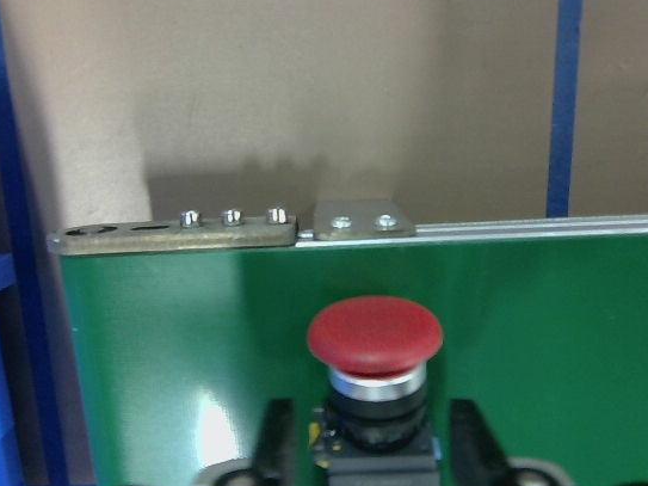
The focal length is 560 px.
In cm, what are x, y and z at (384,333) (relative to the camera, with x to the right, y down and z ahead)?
(2.0, 2.9, 17.9)

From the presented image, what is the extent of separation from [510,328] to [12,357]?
0.772 ft

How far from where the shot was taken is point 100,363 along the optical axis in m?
0.209

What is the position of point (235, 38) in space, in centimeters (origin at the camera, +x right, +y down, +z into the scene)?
(-3.8, -8.7, 23.7)

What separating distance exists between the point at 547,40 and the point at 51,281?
250mm

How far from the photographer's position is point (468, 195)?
0.252 metres

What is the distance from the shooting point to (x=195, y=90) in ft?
0.797

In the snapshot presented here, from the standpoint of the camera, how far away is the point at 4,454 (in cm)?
27.6

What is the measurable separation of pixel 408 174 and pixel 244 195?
75mm

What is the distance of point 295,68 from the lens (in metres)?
0.240

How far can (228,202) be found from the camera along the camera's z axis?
25.6cm

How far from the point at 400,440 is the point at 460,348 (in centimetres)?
4.5

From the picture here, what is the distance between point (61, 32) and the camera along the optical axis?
23.8 cm

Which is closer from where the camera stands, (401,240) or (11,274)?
(401,240)

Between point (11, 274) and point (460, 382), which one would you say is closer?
point (460, 382)

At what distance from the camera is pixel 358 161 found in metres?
0.249
